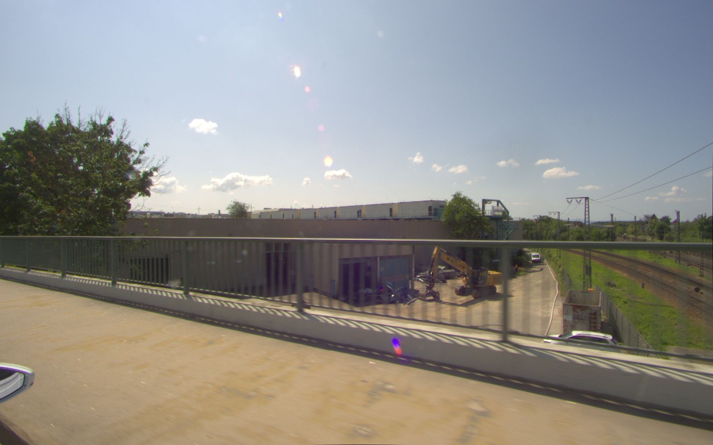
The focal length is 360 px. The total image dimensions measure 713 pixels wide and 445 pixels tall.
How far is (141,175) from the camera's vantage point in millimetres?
18173

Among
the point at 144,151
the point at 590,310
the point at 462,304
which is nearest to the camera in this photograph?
the point at 144,151

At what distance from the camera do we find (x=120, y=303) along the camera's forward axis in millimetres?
6469

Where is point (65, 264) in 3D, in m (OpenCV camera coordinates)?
(-6.93, 0.80, 8.68)

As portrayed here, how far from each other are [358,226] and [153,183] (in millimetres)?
41502

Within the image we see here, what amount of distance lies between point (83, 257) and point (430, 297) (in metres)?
40.2

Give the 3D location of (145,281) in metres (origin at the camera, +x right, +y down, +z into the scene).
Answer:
(-3.82, 0.91, 6.60)

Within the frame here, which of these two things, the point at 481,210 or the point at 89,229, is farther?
the point at 481,210

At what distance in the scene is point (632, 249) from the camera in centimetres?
279

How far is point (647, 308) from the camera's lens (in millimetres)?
40473

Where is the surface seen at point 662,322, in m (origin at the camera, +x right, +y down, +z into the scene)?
(28.89, 8.45, 34.50)

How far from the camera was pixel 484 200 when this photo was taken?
243 ft

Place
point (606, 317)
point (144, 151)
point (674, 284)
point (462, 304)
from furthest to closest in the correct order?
point (674, 284) > point (462, 304) > point (606, 317) > point (144, 151)

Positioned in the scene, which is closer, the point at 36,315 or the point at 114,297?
the point at 36,315

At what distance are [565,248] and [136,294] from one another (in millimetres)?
6677

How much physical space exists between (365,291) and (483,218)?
3378 centimetres

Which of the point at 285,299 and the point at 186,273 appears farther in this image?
the point at 285,299

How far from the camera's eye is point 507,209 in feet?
258

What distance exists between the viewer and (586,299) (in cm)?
3361

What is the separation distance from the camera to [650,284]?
58.1 m

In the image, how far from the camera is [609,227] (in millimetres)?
46659

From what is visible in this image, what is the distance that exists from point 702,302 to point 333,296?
44.7 m

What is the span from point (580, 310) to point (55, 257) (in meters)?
32.0
